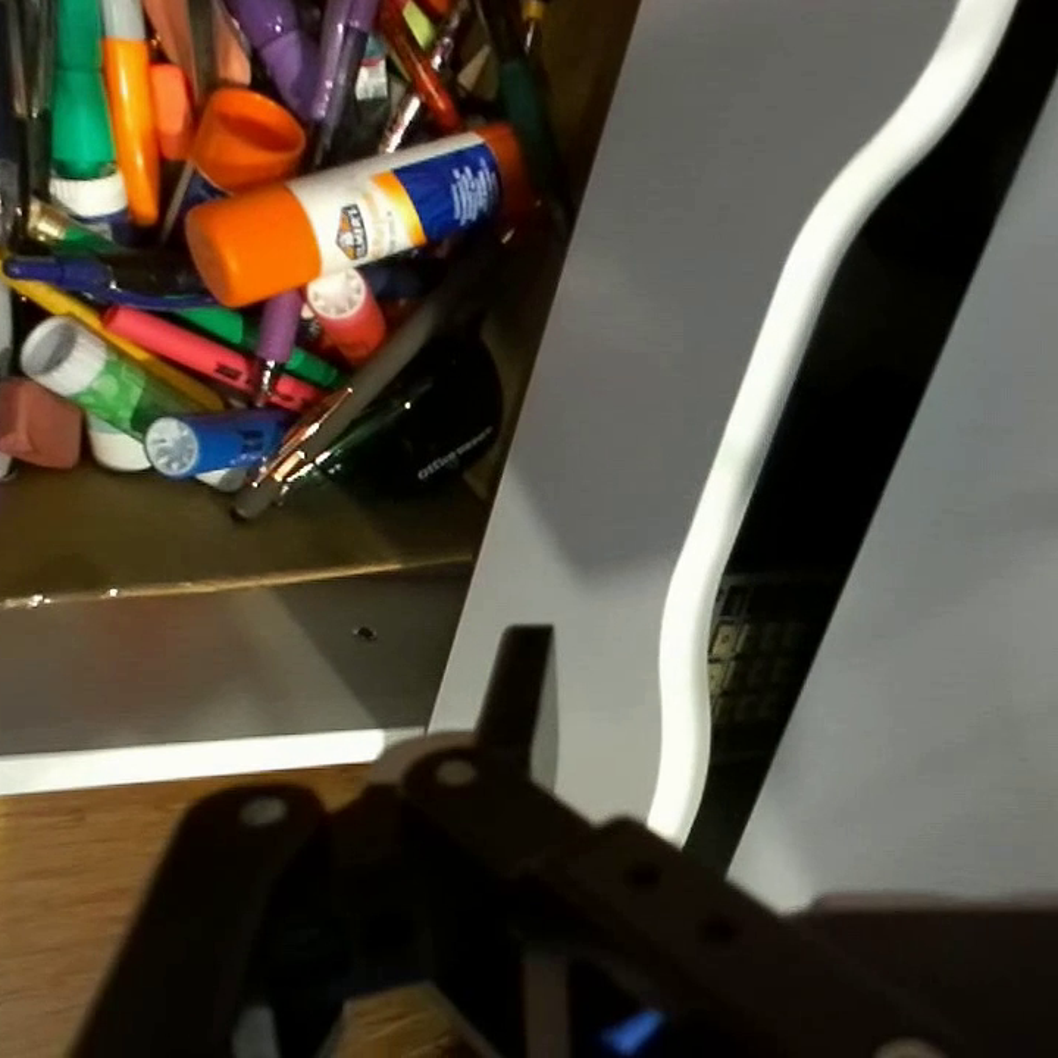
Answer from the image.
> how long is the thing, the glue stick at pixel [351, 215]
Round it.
0.10 m
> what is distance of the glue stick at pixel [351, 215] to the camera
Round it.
0.30 m
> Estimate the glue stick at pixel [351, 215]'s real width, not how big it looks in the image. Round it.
0.03 m
